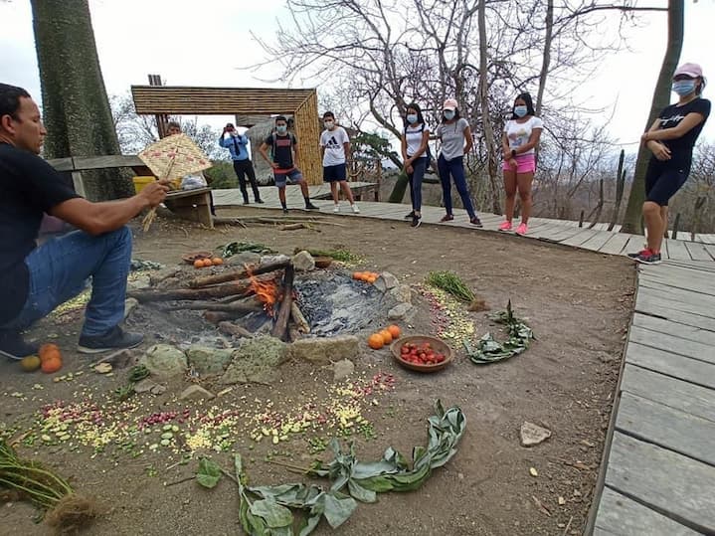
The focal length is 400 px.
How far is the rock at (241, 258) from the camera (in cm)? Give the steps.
Opposite edges: (225, 260), (260, 257)
Real span ≈ 36.6 cm
Apparent span = √((260 - 225)² + (260 - 257)²) = 35 px
Depth = focal length × real span / apparent span = 400 × 36.6 / 35 = 418.3 cm
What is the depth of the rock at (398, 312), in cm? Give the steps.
Opposite edges: (389, 319), (411, 303)
Real span ≈ 18.1 cm
Apparent span = √((411 - 389)² + (319 - 303)²) = 27 px
Depth = focal length × real span / apparent span = 400 × 18.1 / 27 = 268.1 cm
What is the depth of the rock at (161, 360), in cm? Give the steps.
Opposite edges: (140, 360), (187, 360)
Real span ≈ 23.7 cm
Apparent span = 187 - 140 = 47 px
Depth = focal length × real span / apparent span = 400 × 23.7 / 47 = 201.7 cm
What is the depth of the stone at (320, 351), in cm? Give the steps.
Opposite edges: (290, 353), (359, 347)
Real span ≈ 37.2 cm
Apparent span = √((359 - 290)² + (353 - 347)²) = 69 px
Depth = focal length × real span / apparent span = 400 × 37.2 / 69 = 215.7 cm
